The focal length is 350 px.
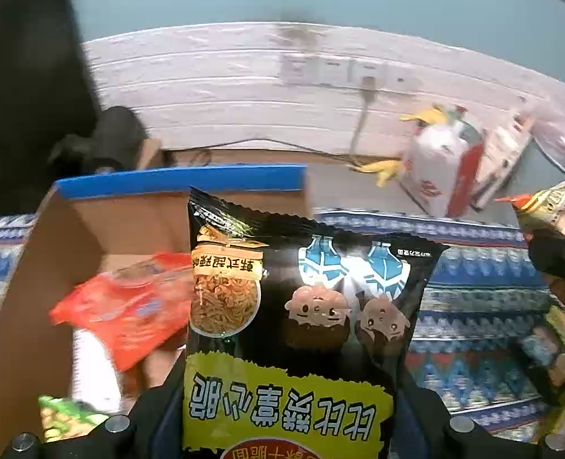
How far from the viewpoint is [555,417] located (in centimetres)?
21.8

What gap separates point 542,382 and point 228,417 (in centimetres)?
34.6

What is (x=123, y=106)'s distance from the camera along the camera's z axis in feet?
2.701

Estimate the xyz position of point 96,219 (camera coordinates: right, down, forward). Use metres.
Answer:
(-0.177, -0.013, 0.295)

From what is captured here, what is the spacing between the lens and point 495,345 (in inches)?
11.26

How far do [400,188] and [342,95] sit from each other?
31.1cm

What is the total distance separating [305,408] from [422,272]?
5.3 cm

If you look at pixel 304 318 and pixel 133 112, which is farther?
pixel 133 112

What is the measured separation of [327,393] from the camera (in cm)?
8.3

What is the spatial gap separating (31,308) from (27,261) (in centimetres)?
3.7

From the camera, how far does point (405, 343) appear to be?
0.293 ft

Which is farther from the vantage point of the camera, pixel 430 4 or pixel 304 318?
pixel 430 4

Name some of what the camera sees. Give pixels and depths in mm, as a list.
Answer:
- yellow label (288, 408): 81 mm
- red packet (127, 303): 196 mm

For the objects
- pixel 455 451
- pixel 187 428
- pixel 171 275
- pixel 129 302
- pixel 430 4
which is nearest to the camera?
pixel 455 451

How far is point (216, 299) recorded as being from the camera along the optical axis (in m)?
0.091

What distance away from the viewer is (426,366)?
0.874ft

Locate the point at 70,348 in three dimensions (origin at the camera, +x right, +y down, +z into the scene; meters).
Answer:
(-0.195, 0.103, 0.257)

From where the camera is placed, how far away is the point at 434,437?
6.3 cm
